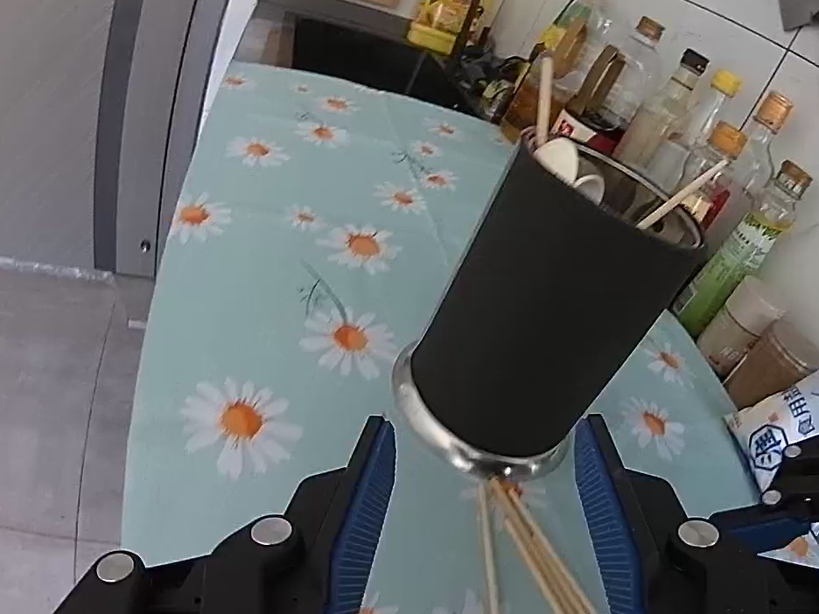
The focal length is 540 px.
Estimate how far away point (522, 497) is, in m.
0.29
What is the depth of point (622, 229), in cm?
21.5
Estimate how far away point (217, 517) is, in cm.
20.6
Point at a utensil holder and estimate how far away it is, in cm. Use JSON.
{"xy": [556, 289], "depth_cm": 23.6}
